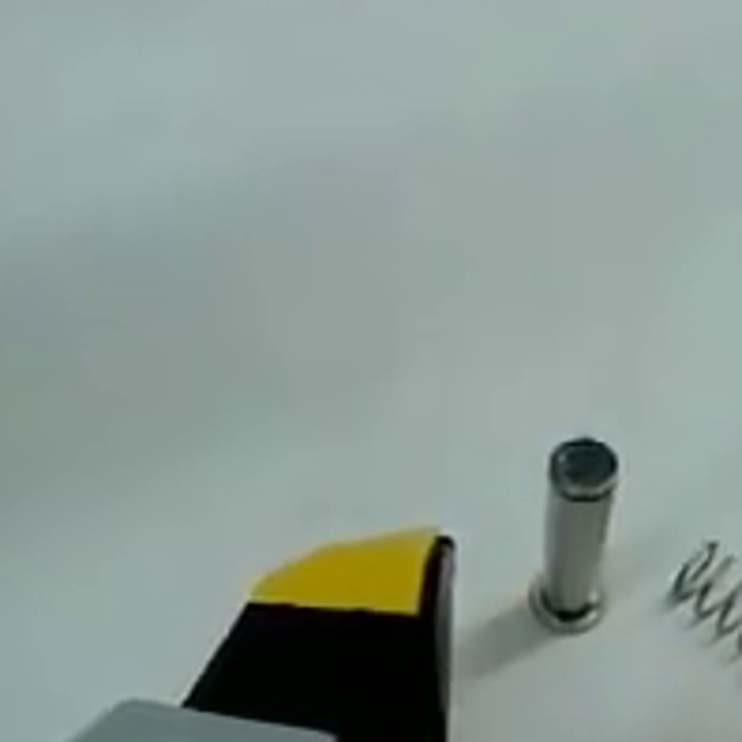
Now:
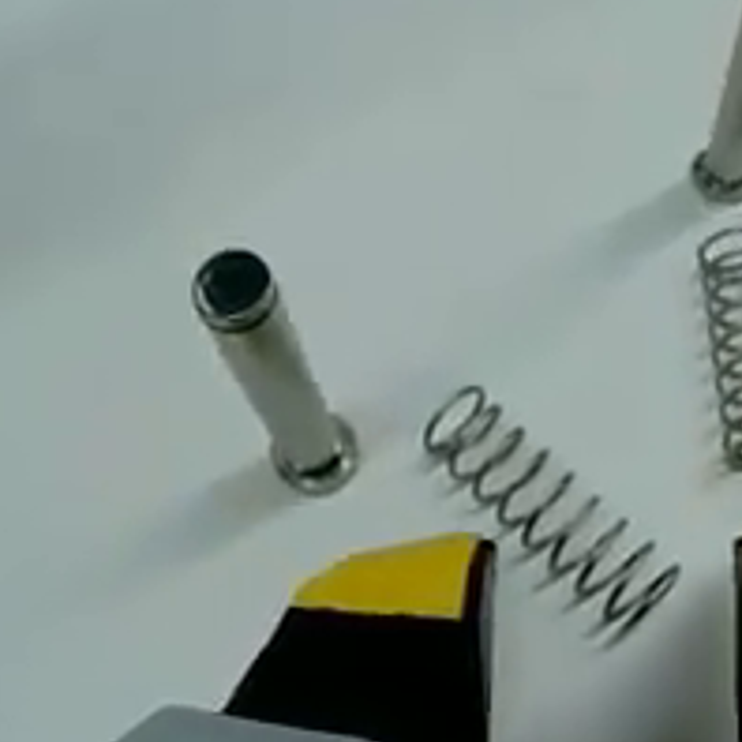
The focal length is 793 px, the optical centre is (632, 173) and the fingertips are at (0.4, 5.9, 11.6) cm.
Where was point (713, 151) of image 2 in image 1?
out of view
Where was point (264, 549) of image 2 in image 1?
[518, 678]
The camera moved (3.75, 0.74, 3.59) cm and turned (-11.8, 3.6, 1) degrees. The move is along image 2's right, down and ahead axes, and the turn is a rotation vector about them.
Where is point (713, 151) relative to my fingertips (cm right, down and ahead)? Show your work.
Same point in image 1: out of view, so can't triangulate
Depth ≈ 18.9 cm
Right of the camera = (x − centre x) × depth / focal length = (713 − 632) × 18.9 / 793 = 1.9 cm
Down from the camera = (y − centre y) × depth / focal length = (151 − 173) × 18.9 / 793 = -0.5 cm
Offset = (right, down, depth) − fingertips = (1.9, -0.5, 18.9) − (0.4, 5.9, 11.6) = (1.5, -6.4, 7.3) cm
If I closed now, would that point be between the fingertips? no
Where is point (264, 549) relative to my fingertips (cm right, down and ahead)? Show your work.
Same point in image 1: (518, 678)
Lens distortion: too large to triangulate
Depth ≈ 12.2 cm
Right of the camera ≈ -6.7 cm
Down from the camera ≈ 6.9 cm
Offset = (right, down, depth) − fingertips = (-6.7, 6.9, 12.2) − (0.4, 5.9, 11.6) = (-7.1, 1.0, 0.6) cm
If I closed now, would that point be between the fingertips? no
